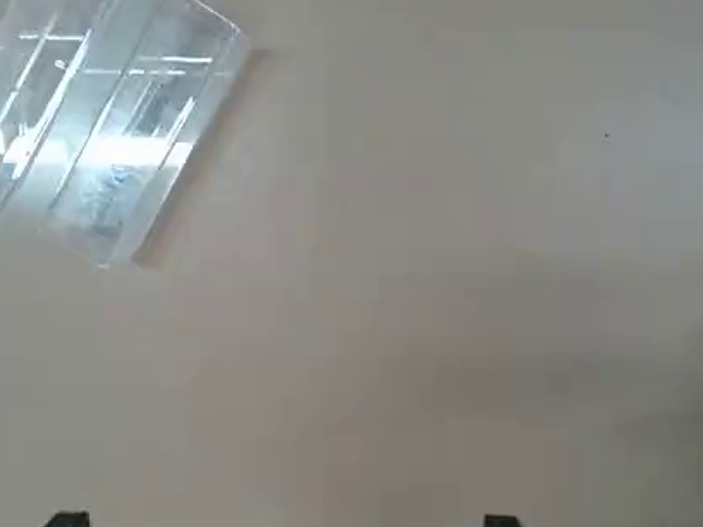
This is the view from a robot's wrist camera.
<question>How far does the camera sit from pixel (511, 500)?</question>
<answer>Somewhere near 66.2 centimeters.</answer>
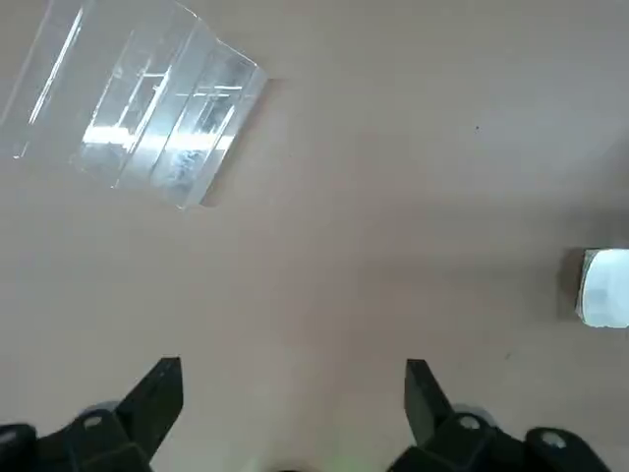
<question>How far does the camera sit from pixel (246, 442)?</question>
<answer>Somewhere near 70.6 centimeters.</answer>
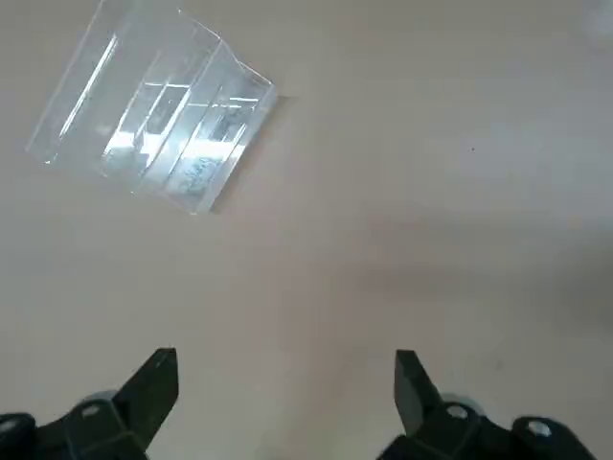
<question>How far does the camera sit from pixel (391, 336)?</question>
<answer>Somewhere near 66.9 centimeters.</answer>
